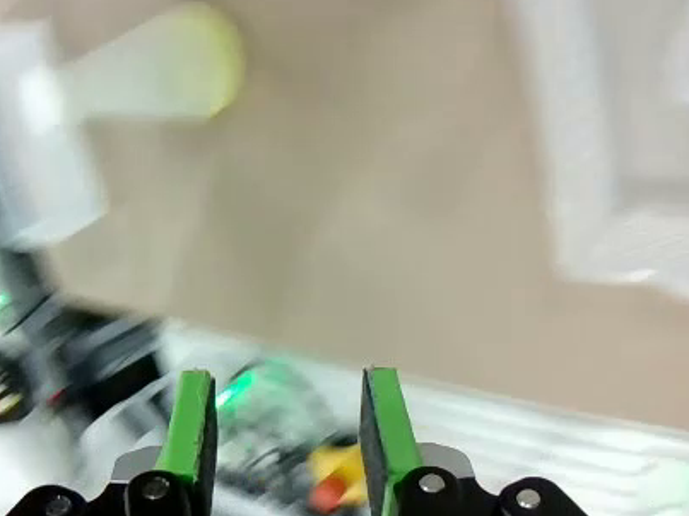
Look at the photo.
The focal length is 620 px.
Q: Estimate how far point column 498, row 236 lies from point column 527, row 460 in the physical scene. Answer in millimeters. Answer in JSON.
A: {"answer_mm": 355}
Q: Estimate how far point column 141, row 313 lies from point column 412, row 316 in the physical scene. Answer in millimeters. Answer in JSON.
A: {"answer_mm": 446}
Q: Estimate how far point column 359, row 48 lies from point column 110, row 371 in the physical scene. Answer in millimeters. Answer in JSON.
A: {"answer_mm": 1901}
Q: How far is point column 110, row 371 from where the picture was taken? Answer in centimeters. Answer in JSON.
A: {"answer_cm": 205.0}
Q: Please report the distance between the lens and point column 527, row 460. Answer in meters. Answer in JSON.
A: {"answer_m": 0.663}
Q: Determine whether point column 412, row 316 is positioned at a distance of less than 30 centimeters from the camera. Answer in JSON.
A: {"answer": false}
